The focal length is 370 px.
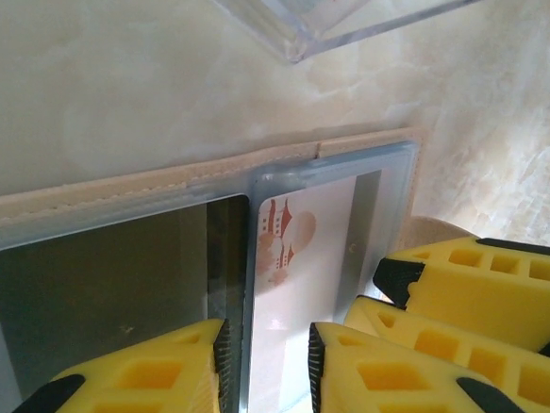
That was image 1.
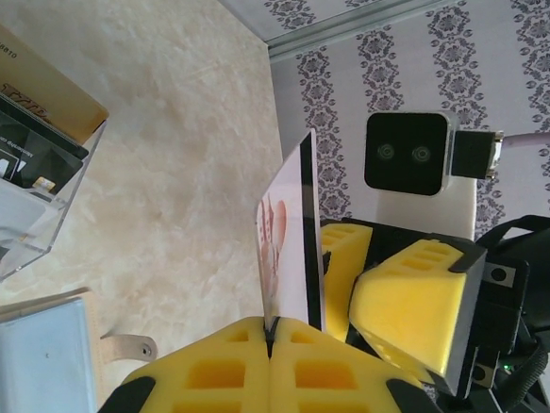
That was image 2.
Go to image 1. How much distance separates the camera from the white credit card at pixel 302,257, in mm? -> 108 millimetres
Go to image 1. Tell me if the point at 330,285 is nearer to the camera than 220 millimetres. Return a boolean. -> true
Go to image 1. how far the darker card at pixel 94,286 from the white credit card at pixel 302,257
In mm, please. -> 56 millimetres
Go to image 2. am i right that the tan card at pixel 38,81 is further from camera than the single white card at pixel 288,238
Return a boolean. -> true
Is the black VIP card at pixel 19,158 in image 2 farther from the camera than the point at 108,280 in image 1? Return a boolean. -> true
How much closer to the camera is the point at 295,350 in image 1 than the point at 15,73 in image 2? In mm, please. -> 80 millimetres
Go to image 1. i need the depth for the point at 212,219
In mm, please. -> 88 millimetres
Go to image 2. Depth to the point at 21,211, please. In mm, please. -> 216 millimetres
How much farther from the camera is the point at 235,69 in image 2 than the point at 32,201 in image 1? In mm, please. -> 543 millimetres
